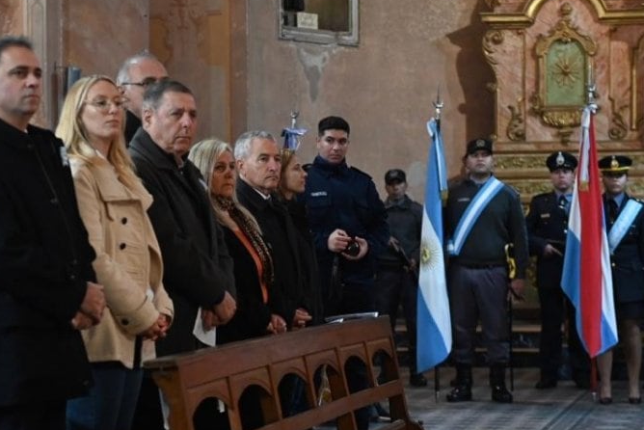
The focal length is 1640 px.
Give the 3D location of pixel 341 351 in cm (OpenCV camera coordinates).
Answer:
(8, 54, 649)

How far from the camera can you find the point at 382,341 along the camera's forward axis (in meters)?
7.17

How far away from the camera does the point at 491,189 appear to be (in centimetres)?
1163

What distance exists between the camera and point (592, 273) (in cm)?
1141

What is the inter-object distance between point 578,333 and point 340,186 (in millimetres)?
2623

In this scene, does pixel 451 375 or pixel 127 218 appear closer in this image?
pixel 127 218

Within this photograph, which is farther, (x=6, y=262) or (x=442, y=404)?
(x=442, y=404)

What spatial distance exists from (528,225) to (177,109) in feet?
23.8

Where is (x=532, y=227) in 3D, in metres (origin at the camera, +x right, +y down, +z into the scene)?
(1.64, 0.09, 12.79)

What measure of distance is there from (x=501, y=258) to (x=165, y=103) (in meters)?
6.10

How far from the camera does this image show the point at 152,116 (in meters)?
5.91

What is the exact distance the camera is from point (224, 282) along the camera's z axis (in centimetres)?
597

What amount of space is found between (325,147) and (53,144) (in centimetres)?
513

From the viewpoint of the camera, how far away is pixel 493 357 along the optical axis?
11473mm

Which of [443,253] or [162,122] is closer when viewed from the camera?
[162,122]

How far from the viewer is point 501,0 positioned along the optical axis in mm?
16634

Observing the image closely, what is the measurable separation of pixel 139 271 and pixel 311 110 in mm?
11227

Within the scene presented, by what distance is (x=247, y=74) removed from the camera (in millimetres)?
14420

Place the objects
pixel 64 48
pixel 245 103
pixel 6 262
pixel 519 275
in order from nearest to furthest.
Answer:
pixel 6 262 < pixel 64 48 < pixel 519 275 < pixel 245 103

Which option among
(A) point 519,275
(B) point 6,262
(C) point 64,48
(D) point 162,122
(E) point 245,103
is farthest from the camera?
(E) point 245,103

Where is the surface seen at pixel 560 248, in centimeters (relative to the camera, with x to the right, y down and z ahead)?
(181, 25, 1248)

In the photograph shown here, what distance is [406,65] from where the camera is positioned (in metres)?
17.3

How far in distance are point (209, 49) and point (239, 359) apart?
911 centimetres
